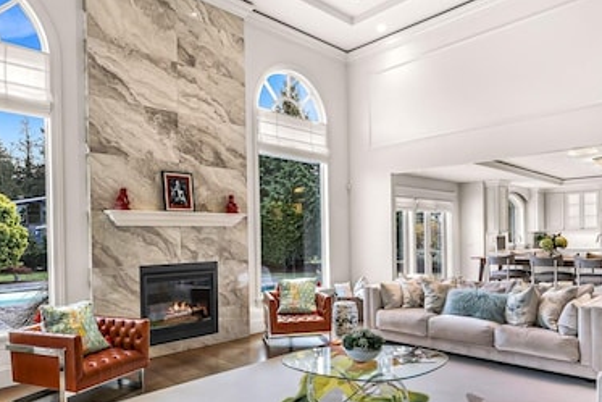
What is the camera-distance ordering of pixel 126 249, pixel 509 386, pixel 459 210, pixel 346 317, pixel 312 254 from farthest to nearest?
pixel 459 210, pixel 312 254, pixel 346 317, pixel 126 249, pixel 509 386

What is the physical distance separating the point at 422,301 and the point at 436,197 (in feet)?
12.5

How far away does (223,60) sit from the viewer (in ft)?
21.2

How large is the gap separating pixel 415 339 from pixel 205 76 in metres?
4.25

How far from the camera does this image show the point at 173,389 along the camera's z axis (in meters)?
4.14

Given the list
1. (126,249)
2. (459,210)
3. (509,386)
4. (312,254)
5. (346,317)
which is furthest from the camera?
(459,210)

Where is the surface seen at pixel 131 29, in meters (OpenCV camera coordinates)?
(-1.93, -1.94, 5.55)

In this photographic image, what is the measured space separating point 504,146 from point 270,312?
12.3 feet

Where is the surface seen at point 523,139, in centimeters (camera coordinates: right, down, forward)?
(287, -77, 601)

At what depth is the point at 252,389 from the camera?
13.4 ft

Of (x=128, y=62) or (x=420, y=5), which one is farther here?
(x=420, y=5)

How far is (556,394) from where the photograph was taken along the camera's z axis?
12.6ft

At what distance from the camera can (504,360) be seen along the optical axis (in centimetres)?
463

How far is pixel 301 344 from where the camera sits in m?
5.69

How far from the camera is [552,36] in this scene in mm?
5811

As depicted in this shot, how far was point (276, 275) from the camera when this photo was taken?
7081 mm

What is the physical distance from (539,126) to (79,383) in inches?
227

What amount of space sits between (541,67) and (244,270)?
463 centimetres

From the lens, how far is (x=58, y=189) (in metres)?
4.89

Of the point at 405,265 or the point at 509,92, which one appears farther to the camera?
the point at 405,265

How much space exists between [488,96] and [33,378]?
6.11m

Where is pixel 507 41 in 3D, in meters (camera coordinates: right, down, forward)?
(2.70, -2.06, 6.21)
